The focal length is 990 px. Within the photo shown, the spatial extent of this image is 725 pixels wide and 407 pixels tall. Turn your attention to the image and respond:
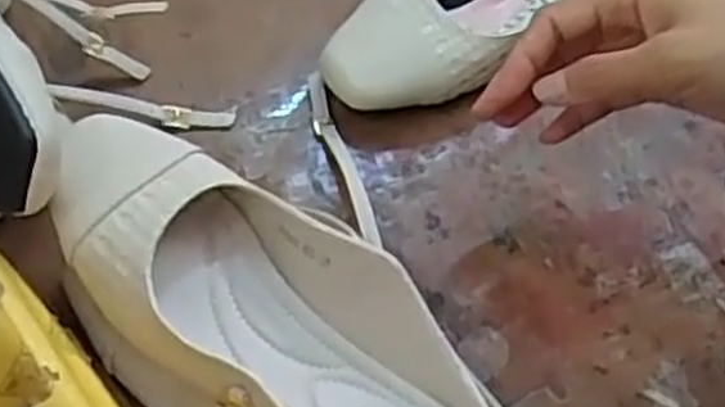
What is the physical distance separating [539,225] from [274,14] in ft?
0.652

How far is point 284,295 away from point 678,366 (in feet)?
0.615

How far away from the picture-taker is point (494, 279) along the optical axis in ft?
1.609

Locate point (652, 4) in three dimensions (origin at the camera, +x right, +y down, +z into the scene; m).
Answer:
(0.119, -0.082, 0.404)

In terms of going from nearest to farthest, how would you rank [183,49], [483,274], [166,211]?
[166,211]
[483,274]
[183,49]

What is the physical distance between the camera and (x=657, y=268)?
49.9cm

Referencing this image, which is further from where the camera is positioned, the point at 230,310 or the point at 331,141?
the point at 331,141

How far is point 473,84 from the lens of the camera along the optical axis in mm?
522

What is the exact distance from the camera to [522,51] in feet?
1.387

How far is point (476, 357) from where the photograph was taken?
47.0 cm

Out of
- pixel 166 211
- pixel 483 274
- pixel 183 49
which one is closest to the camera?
pixel 166 211

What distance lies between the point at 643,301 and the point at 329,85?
0.629 ft

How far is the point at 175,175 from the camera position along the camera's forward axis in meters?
0.423

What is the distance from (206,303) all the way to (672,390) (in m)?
0.218

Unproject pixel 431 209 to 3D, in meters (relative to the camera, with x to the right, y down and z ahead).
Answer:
(0.035, 0.003, 0.508)

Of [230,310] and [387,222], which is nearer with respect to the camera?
[230,310]

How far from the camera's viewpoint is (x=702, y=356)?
1.562ft

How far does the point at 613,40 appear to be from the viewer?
42.8cm

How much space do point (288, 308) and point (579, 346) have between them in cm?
14.2

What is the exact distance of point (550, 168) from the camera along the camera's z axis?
0.525 meters

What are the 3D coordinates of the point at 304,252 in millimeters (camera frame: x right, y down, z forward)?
(-26, 21, 434)

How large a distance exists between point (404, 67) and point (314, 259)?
0.422ft
